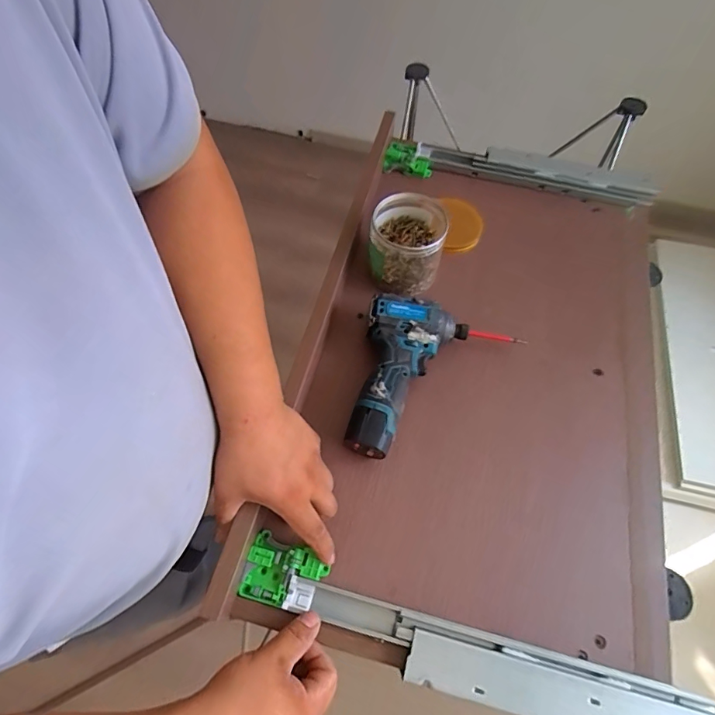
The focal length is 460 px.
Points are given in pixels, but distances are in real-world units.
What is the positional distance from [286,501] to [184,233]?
253mm

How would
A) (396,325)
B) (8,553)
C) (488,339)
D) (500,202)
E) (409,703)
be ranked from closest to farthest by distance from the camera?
1. (8,553)
2. (396,325)
3. (488,339)
4. (500,202)
5. (409,703)

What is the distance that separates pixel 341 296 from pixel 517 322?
1.367ft

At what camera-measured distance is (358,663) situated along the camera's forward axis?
121.3 centimetres

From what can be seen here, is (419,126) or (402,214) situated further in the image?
(419,126)

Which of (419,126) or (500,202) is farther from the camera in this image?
(419,126)

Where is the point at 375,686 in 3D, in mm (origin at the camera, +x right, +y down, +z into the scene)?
(48, 859, 1190)

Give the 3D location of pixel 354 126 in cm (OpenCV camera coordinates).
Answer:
(-1.0, -84.9, 167.3)

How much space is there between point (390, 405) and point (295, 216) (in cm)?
175.8

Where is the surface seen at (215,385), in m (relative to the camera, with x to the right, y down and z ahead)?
(-0.130, 0.026, 0.415)

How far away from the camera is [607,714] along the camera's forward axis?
1.316ft

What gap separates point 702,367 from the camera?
5.204ft

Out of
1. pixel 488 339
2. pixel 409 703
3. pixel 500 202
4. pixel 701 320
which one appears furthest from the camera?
pixel 701 320

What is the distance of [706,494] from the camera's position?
4.396ft

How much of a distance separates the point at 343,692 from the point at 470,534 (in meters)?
0.935

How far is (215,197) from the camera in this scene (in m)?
0.385

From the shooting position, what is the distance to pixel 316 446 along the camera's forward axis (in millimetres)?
468

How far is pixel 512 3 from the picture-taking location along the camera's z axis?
76.9cm

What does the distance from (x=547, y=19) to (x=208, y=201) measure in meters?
0.642

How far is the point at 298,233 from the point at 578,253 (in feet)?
4.759

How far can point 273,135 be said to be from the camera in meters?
2.286

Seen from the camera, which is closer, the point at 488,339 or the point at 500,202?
the point at 488,339

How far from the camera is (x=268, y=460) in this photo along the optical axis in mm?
421
